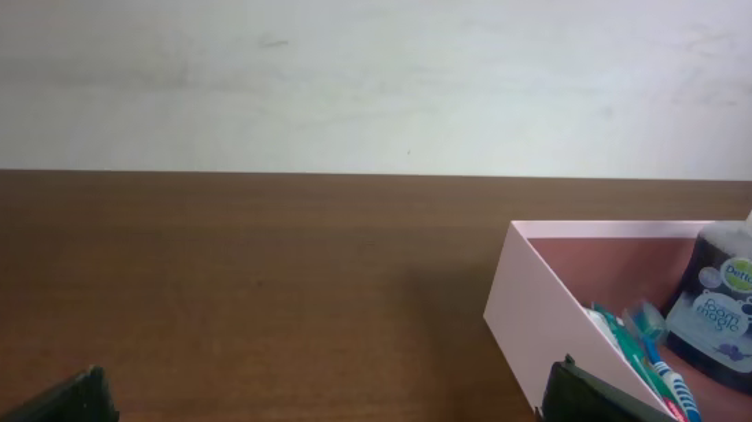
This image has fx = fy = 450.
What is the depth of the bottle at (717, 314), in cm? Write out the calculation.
Physical size ≈ 11.2 cm
Opposite edges: (717, 222), (717, 381)
Size in pixels = 381 - 222 = 159 px
Depth = focal length · physical size / size in pixels = 450 · 11.2 / 159 = 31.7 cm
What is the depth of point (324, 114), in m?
0.593
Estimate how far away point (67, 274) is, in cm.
41.2
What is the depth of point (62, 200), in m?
0.539
